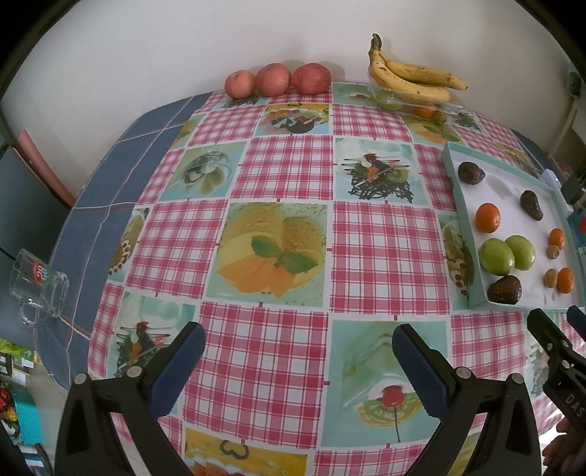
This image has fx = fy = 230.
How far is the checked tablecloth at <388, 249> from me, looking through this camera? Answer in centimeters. The checked tablecloth at <388, 249> sits about 21.3 cm away.
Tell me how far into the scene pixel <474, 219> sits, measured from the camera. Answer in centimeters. About 21.4 cm from the camera.
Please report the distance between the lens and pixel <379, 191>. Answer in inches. The depth is 9.7 in.
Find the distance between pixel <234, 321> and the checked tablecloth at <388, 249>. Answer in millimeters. Best guess: 164 mm.
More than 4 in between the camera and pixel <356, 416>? yes
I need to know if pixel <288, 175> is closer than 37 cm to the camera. yes
